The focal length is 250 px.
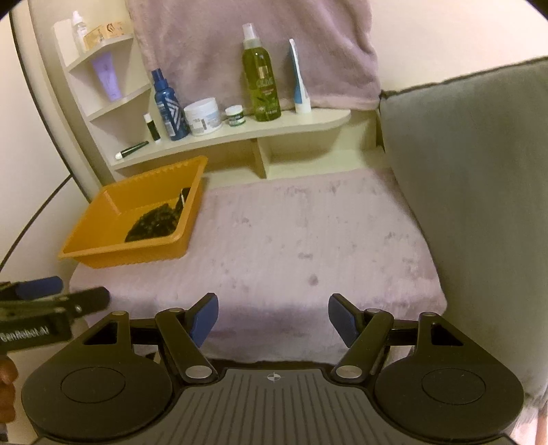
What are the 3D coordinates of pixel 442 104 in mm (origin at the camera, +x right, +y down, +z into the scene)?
(213, -165, 236)

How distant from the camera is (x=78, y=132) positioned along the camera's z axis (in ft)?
1.687

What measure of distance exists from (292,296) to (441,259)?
0.629 feet

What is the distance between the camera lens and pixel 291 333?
11.84 inches

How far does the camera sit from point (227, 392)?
5.0cm

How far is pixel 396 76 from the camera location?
0.392 metres

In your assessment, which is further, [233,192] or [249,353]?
[233,192]

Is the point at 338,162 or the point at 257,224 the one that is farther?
the point at 338,162

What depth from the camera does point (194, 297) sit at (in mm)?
313

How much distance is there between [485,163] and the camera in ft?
0.603

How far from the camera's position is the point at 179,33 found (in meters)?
0.339

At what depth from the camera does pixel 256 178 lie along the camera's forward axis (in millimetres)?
488

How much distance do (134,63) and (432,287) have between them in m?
0.652

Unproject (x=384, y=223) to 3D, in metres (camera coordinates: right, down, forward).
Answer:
(0.156, -0.019, 0.332)

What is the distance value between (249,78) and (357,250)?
323 mm

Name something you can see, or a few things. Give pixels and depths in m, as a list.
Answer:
- mauve towel (219, 48): 0.363 m
- jewelry (154, 223): 0.385 m
- grey cushion (480, 205): 0.200 m
- fleece (308, 240): 0.341 m
- tray (103, 253): 0.349 m

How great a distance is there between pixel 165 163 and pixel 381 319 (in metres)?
0.581

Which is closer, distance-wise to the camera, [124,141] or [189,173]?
[189,173]
